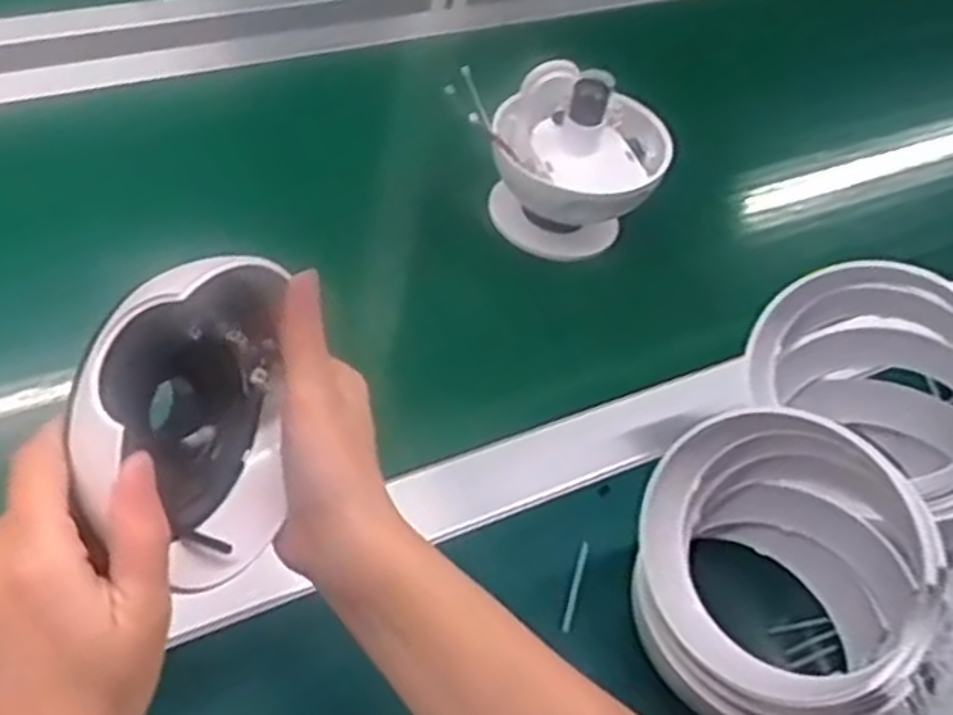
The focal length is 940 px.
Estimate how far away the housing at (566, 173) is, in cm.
65.7
